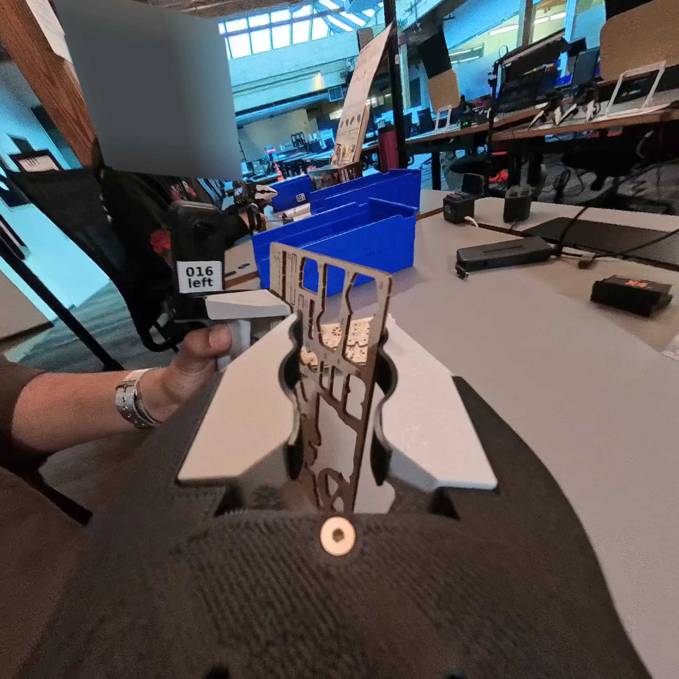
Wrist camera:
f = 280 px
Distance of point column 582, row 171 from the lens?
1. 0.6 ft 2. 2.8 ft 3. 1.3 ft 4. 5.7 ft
4
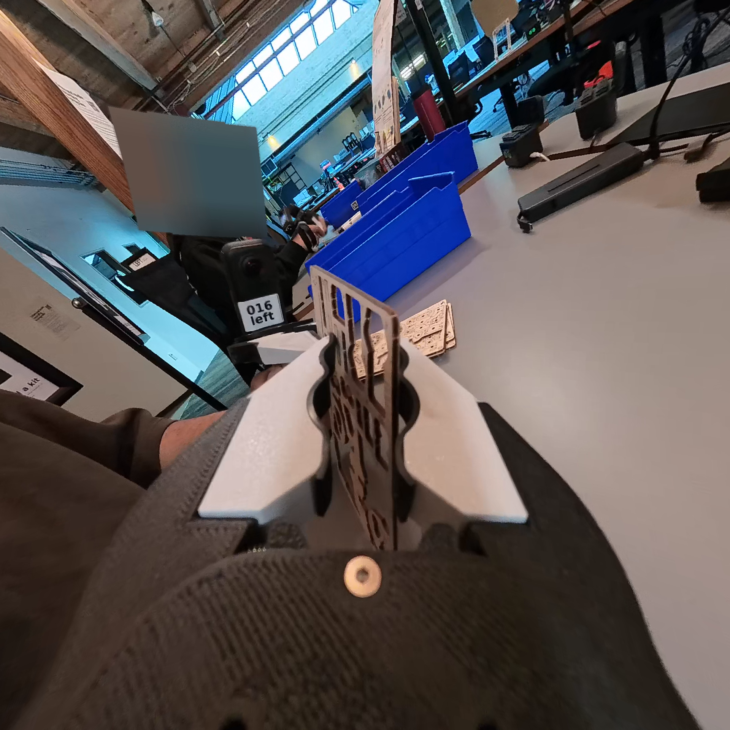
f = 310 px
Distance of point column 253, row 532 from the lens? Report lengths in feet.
0.2 ft
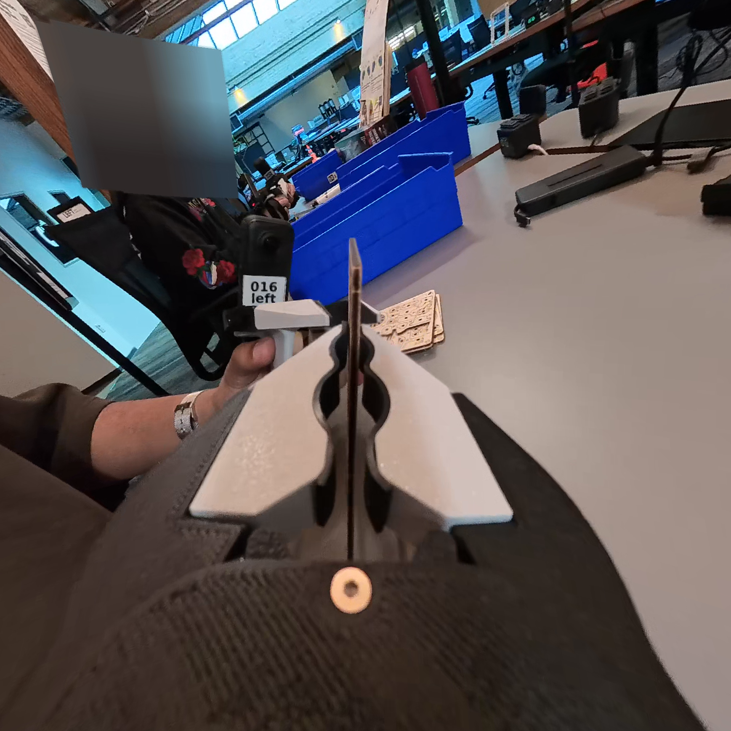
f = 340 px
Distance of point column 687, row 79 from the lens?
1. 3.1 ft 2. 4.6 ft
2
